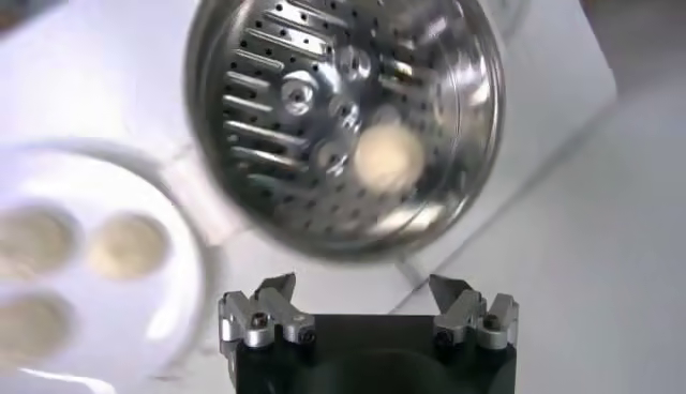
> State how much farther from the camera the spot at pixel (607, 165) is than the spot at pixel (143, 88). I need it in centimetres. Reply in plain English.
Estimated 23.3cm.
